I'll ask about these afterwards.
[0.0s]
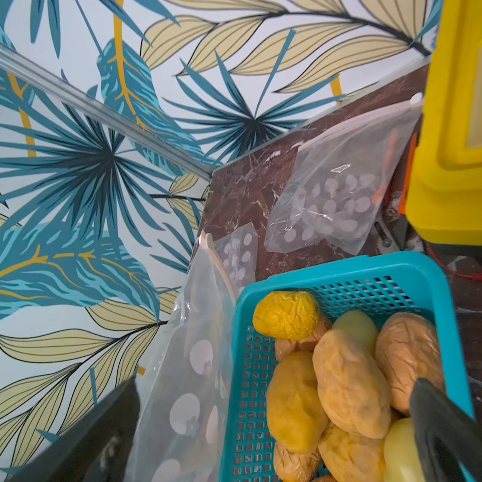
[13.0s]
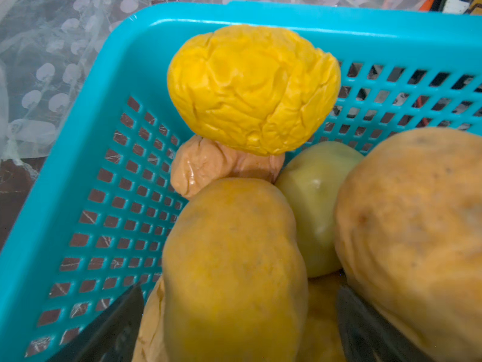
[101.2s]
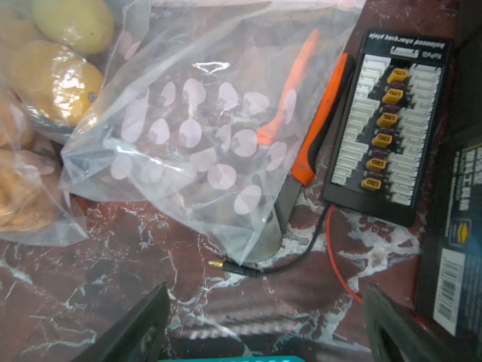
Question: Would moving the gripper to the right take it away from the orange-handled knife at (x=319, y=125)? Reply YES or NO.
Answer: NO.

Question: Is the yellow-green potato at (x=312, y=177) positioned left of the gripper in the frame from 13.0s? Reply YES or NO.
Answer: NO.

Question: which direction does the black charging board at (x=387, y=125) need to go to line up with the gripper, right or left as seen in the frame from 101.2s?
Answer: Left.

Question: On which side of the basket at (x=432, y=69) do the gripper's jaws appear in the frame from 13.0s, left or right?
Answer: Left.

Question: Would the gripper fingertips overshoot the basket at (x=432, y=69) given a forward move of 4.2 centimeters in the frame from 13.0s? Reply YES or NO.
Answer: NO.

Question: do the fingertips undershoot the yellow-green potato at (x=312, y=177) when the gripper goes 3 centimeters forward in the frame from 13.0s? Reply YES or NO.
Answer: YES.

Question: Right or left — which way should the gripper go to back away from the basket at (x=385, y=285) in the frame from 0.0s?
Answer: Left.

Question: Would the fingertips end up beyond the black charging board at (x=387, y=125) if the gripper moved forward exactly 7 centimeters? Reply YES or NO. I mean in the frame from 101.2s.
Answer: NO.

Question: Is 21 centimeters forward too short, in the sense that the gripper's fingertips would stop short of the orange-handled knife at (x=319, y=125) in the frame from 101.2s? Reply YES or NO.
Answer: NO.

